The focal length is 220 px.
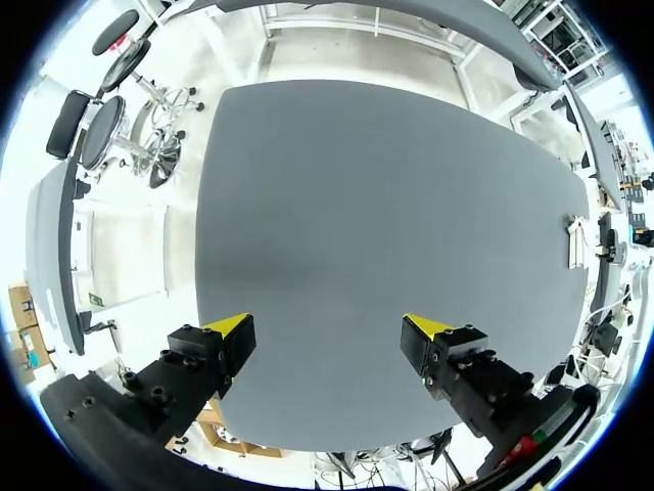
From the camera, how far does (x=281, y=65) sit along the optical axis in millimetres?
1036

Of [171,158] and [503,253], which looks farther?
[171,158]

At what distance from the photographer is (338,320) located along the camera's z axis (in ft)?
0.949

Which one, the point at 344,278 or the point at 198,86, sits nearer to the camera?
the point at 344,278

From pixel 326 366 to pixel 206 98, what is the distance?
1.586 metres

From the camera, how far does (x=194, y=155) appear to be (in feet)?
3.435

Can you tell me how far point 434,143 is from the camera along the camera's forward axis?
11.60 inches

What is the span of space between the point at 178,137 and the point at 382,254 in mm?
1443

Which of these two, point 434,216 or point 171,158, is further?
point 171,158

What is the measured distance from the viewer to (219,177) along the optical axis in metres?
0.284

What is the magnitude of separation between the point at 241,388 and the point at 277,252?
0.245m

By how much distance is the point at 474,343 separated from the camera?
2.79 inches

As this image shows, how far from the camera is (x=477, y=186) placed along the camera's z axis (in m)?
0.297

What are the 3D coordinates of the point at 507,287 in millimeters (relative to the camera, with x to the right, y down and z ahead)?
(345, 86, 300)

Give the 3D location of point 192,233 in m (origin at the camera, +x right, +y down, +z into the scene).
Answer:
(-0.749, -0.052, 1.043)

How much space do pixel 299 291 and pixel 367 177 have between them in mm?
183

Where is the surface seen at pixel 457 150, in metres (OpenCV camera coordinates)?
(0.223, -0.157, 0.296)

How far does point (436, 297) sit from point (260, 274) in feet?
0.864

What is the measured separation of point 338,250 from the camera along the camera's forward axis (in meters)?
0.289

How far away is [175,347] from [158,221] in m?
1.345

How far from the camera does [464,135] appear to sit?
29.7 centimetres
